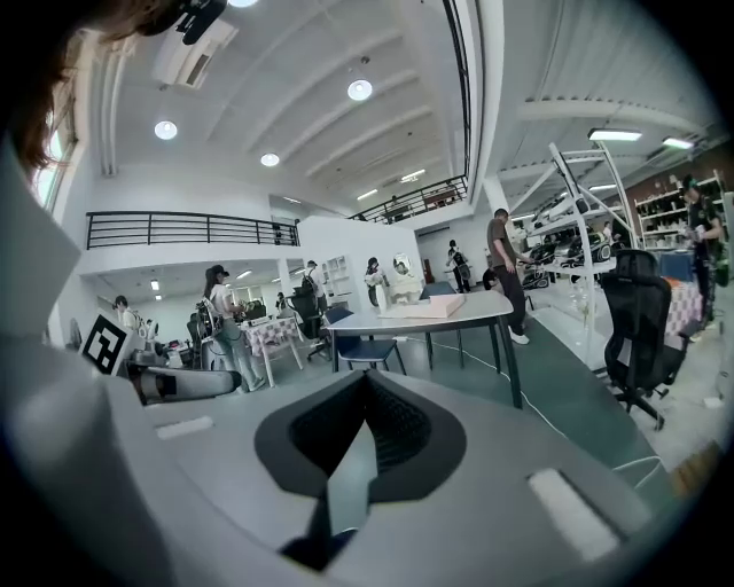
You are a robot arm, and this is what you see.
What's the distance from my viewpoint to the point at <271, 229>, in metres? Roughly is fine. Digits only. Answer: 5.5
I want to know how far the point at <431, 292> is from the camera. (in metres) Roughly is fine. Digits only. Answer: 1.9
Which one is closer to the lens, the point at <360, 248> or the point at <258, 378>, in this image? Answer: point at <258, 378>
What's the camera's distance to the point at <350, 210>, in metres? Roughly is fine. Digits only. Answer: 9.0
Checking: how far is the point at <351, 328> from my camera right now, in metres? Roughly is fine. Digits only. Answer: 1.1
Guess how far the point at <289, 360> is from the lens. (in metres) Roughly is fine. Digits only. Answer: 2.7
